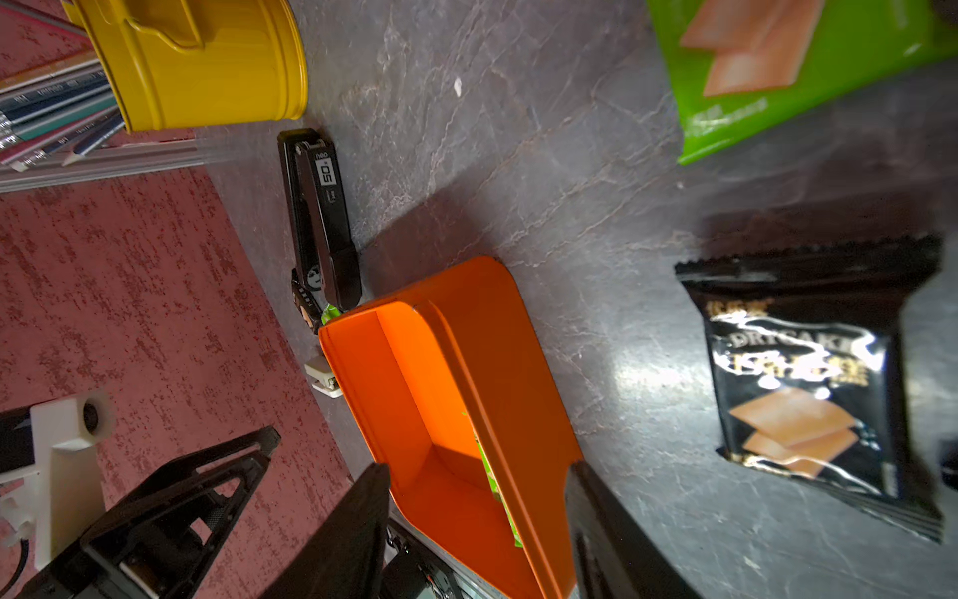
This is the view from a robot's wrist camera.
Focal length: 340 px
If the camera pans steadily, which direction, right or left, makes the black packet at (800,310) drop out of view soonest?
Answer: left
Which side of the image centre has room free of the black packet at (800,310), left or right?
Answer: left
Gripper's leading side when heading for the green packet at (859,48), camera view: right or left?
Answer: right
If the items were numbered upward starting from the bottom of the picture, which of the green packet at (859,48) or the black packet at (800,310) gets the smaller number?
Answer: the black packet
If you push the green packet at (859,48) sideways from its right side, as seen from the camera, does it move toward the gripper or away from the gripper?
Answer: toward the gripper
